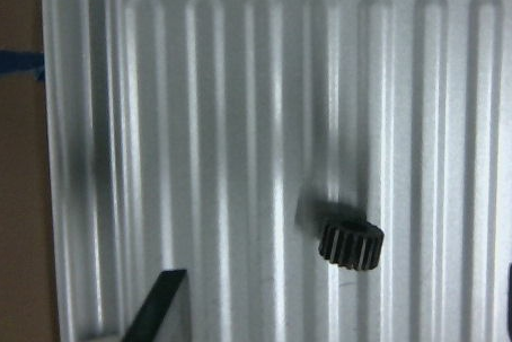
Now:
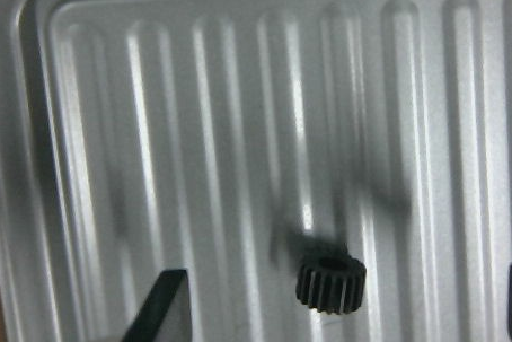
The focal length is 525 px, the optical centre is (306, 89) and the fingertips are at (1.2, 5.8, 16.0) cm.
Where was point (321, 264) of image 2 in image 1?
[343, 225]
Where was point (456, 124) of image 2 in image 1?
[473, 110]
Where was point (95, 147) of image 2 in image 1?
[147, 106]
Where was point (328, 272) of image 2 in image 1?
[350, 232]
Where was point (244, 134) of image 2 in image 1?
[282, 105]
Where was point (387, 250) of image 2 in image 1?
[402, 219]
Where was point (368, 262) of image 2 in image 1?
[384, 229]
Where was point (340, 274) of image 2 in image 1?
[361, 234]
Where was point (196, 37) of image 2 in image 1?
[248, 14]
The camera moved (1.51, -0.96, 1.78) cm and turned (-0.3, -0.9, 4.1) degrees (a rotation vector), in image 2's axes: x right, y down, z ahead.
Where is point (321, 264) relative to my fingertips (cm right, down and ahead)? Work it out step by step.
Match in image 1: (343, 225)
Lens distortion: small
With the camera's turn undone = (343, 225) rotated by (0.3, 0.9, -4.1) degrees = (361, 219)
Shift in y = 219 − 264 = -45 px
Pixels from centre = 219 − 89 = 130 px
Depth = (focal length × move down − pixels from centre × move ahead) / shift = (525 × (-0.96) − 130 × 1.78) / (-45) = (-504 − 231.4) / (-45) = -735.4 / (-45) = 16.3 cm
Right of the camera = (x − centre x) × depth / focal length = (321 − 306) × 16.3 / 525 = 0.5 cm
Down from the camera = (y − centre y) × depth / focal length = (264 − 89) × 16.3 / 525 = 5.4 cm
Offset = (right, down, depth) − fingertips = (0.5, 5.4, 16.3) − (1.2, 5.8, 16.0) = (-0.7, -0.4, 0.3) cm
Is that point where the fingertips would close? yes
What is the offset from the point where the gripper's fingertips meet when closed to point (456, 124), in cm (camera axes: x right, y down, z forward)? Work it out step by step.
Match in image 1: (473, 110)
Lens distortion: small
With the camera's turn undone = (473, 110) rotated by (0.3, 0.9, -4.1) degrees = (483, 95)
Shift in y = 95 − 124 = -29 px
Pixels from centre = 95 − 89 = 6 px
Depth = (focal length × move down − pixels from centre × move ahead) / shift = (525 × (-0.96) − 6 × 1.78) / (-29) = (-504 − 10.68) / (-29) = -514.68 / (-29) = 17.7 cm
Right of the camera = (x − centre x) × depth / focal length = (456 − 306) × 17.7 / 525 = 5.1 cm
Down from the camera = (y − centre y) × depth / focal length = (124 − 89) × 17.7 / 525 = 1.2 cm
Offset = (right, down, depth) − fingertips = (5.1, 1.2, 17.7) − (1.2, 5.8, 16.0) = (3.9, -4.6, 1.7) cm
Is that point where the fingertips would close? no
